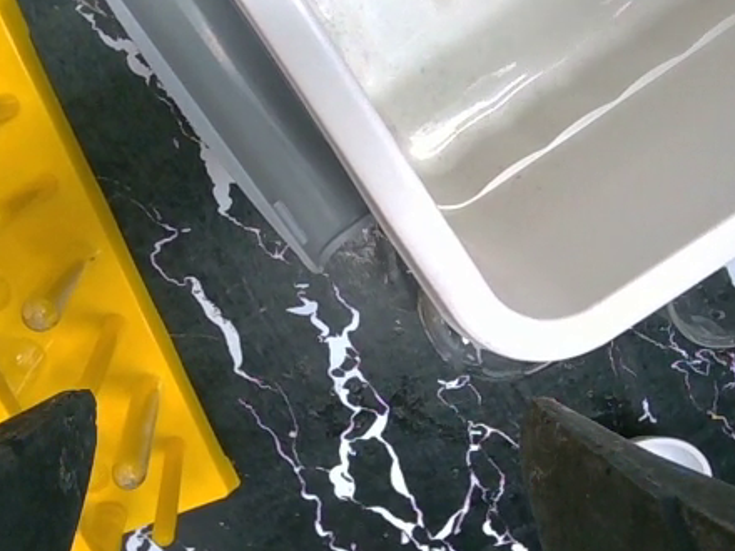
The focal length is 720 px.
How much distance separates the camera from the spot at pixel (592, 546)?
Answer: about 4.4in
Where along the depth axis is the spot at pixel (475, 453), counting from the camera?
Answer: about 14.4in
How far into the scene is the spot at pixel (86, 424), counting from the camera?
Answer: about 5.5in
Need depth of the spot at pixel (122, 117) from the camera.
Answer: about 11.5in
Estimate the camera's range to the spot at pixel (139, 299).
Answer: about 11.9in
how far is the spot at pixel (592, 546) from the spot at pixel (475, 453) in real life
Answer: about 10.2in
I'd like the distance from the camera to the spot at pixel (470, 311).
Answer: about 7.1in
Camera distance of the spot at pixel (47, 116)?
Answer: about 10.7in
